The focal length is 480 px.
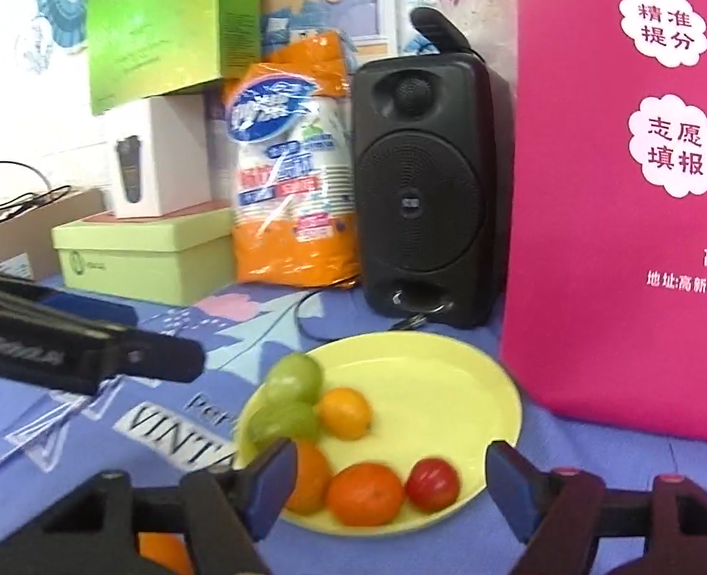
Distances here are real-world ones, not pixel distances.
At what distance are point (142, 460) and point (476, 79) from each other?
372mm

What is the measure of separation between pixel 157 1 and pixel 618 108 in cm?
51.4

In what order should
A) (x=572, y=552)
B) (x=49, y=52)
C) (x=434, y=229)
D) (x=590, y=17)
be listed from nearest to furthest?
(x=572, y=552) → (x=590, y=17) → (x=434, y=229) → (x=49, y=52)

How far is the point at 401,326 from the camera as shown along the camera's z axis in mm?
418

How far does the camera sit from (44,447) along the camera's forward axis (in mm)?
316

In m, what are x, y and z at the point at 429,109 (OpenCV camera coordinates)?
(0.059, -0.144, 0.366)

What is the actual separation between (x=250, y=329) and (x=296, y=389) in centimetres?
14.9

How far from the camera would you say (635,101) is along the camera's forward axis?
0.871ft

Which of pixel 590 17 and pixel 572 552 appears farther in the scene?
pixel 590 17

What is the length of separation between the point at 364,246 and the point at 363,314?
0.067m

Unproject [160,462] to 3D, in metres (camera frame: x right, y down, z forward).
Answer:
(-0.136, 0.118, 0.299)

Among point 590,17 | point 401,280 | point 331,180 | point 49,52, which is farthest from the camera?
point 49,52

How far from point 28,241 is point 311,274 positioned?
1.683 feet

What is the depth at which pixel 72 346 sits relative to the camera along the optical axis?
0.473 feet

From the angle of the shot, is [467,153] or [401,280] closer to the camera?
[467,153]

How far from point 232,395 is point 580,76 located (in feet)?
1.139

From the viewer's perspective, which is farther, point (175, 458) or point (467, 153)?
point (467, 153)

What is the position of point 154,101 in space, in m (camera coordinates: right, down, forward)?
(-0.241, -0.227, 0.515)

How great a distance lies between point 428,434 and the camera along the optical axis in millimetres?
300

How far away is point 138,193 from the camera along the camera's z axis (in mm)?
557

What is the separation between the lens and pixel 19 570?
4.7 cm

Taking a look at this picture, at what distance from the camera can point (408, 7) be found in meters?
0.444

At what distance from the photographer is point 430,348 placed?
1.199 ft
